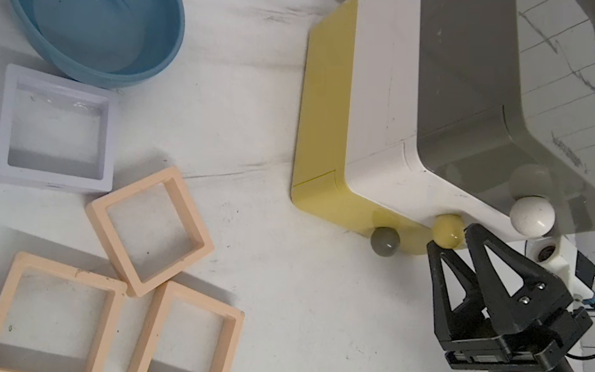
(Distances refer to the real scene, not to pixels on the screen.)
measured distance the spot at <303, 100> to the spot at <247, 90>: 6.6 centimetres
the spot at <351, 207> to the spot at <530, 81> dist: 16.9 centimetres
the spot at <247, 90> z distance from camera: 41.4 centimetres
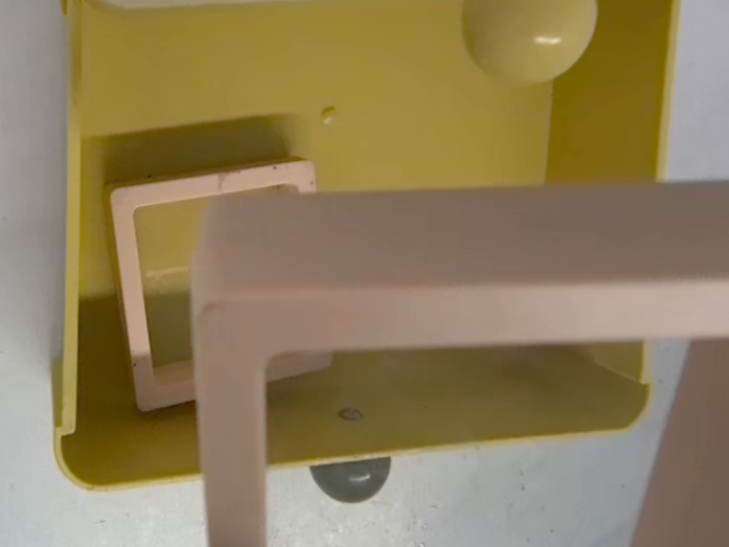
measured distance the spot at <109, 321> to the spot at <151, 198>: 4.7 centimetres
the spot at <455, 233> to the spot at <160, 382> dist: 17.0 centimetres
the spot at <455, 233> z distance from camera: 8.4 centimetres
